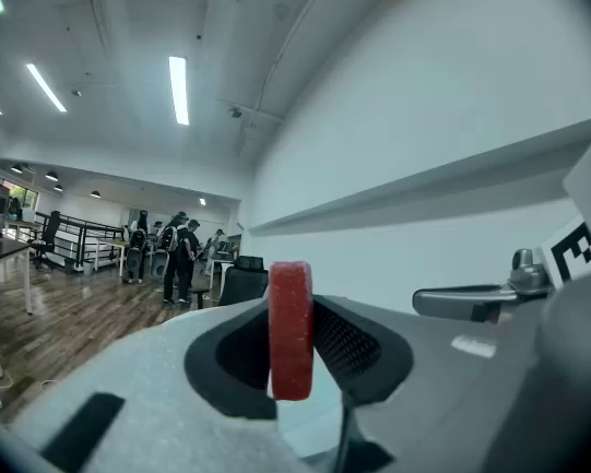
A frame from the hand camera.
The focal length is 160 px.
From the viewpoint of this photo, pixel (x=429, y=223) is 62 cm away.
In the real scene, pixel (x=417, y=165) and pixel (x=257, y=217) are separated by 236 cm, point to point.
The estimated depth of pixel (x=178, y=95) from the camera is 132 cm.
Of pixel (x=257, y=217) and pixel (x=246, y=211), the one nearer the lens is pixel (x=257, y=217).
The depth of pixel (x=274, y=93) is 166 cm.
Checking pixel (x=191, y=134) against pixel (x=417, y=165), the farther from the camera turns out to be pixel (x=191, y=134).
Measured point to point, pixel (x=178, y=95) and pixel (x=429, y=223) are 272 cm apart.
